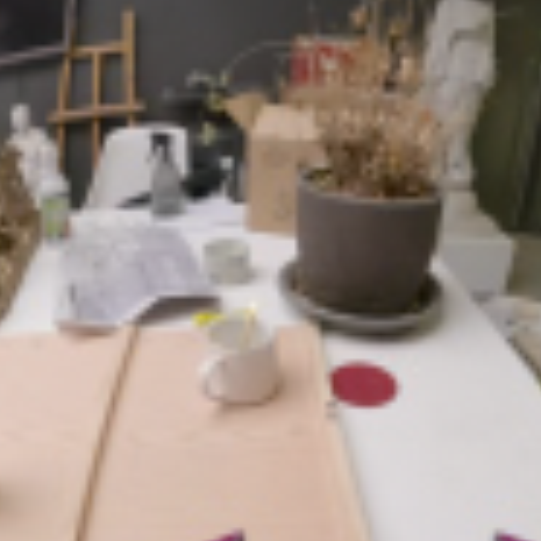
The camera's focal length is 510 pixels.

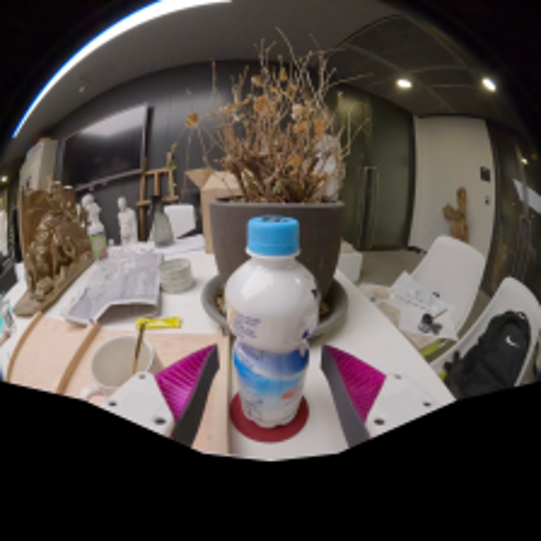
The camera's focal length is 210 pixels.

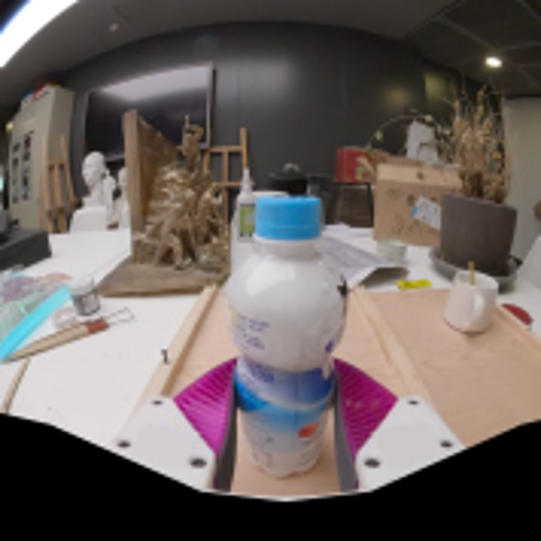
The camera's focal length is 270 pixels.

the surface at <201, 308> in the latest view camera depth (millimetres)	408
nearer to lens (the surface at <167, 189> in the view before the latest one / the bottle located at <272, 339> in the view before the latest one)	bottle located at <272, 339> in the view before the latest one
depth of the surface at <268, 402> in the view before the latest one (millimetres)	147
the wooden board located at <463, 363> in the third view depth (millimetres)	268
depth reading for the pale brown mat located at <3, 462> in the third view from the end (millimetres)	501
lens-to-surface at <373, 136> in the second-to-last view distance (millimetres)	2426
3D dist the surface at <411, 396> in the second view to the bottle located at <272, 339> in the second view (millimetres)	85
